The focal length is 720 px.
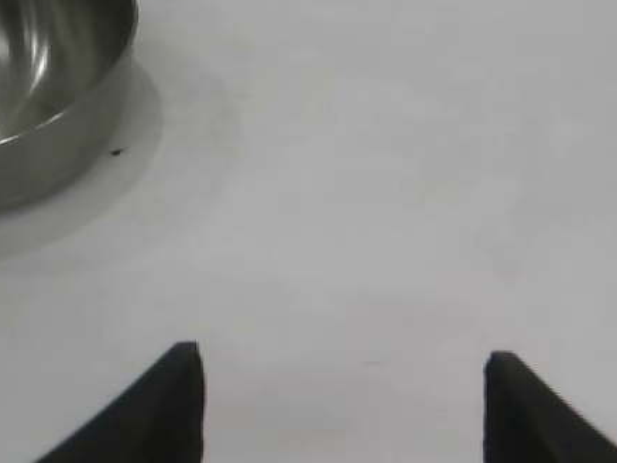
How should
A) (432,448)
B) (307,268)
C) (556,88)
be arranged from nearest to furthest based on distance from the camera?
(432,448) < (307,268) < (556,88)

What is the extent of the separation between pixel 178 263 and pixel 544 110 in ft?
0.80

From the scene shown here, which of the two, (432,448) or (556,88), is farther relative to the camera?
(556,88)

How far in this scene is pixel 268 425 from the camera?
1.090ft

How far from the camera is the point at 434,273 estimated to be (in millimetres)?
375

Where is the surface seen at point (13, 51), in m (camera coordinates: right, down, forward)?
(-0.178, -0.110, 0.451)

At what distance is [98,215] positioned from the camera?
40.2 cm

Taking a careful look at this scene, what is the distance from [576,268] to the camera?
37.6 cm

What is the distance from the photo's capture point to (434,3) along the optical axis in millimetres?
515

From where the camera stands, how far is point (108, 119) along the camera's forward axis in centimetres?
38.9

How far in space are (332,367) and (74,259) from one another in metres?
0.15

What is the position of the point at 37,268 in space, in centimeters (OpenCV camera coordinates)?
(-13.8, 1.9, 38.3)

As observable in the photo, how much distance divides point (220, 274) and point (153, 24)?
0.21 metres

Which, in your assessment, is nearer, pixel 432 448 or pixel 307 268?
pixel 432 448

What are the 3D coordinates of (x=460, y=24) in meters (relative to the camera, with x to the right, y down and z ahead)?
(0.107, -0.145, 0.500)

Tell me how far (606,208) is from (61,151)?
29.3 centimetres

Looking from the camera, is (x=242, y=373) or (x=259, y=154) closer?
(x=242, y=373)

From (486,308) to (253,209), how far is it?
5.37 inches

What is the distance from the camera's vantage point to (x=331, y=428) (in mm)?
330

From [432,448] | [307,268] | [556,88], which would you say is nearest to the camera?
[432,448]

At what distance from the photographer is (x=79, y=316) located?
365 millimetres

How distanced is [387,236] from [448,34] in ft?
0.59

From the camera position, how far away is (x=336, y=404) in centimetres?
33.6
